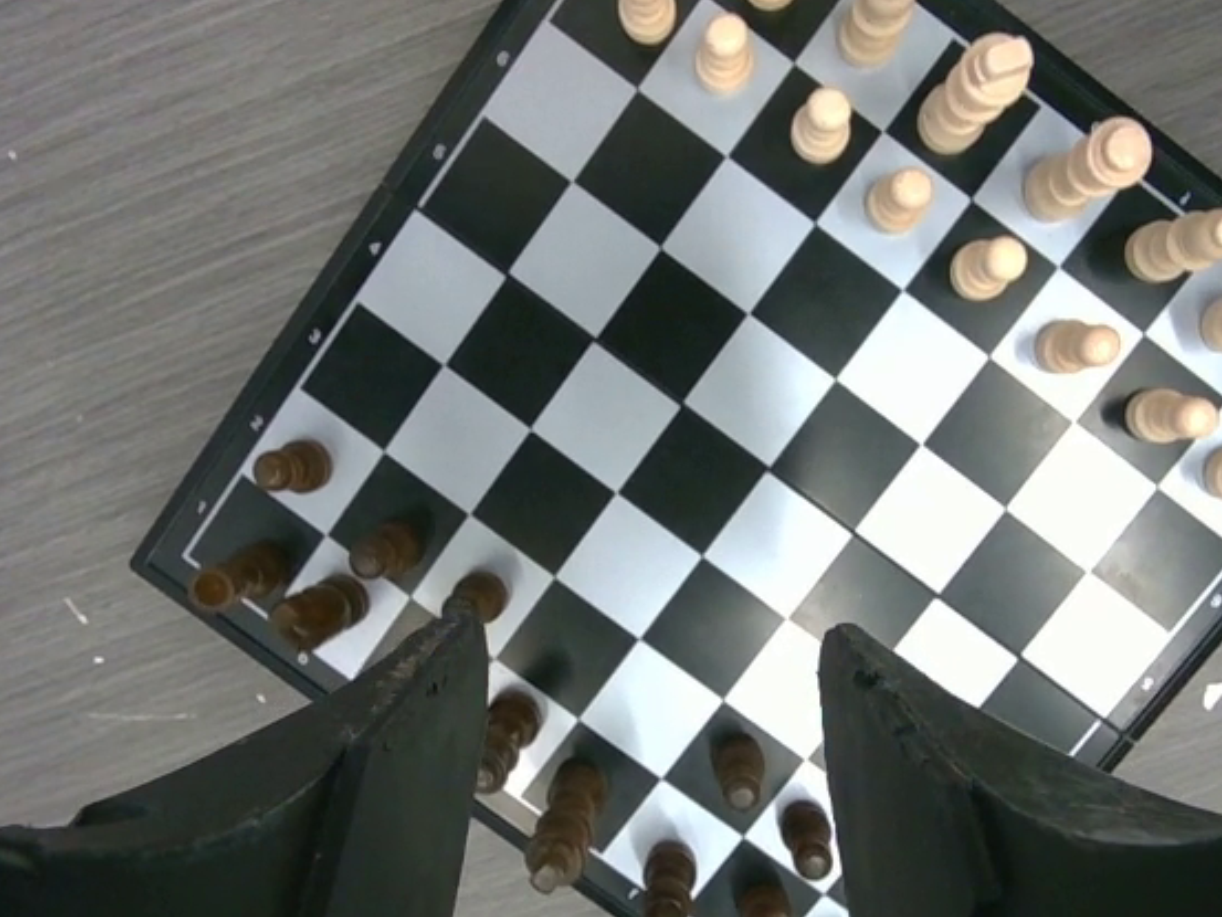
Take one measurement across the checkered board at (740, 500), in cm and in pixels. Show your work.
True size ≈ 28.0 cm
Endpoints: (496, 827), (1068, 63)
Size in pixels = √((1068 − 496)² + (827 − 63)²) = 954 px
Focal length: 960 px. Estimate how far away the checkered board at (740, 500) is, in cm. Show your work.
Distance = focal length × true size / size in pixels = 960 × 28.0 / 954 = 28.2 cm
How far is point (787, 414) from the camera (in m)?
0.28
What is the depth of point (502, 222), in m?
0.28
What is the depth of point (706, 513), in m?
0.28
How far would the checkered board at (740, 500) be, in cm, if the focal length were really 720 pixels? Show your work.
Distance = focal length × true size / size in pixels = 720 × 28.0 / 954 = 21.1 cm
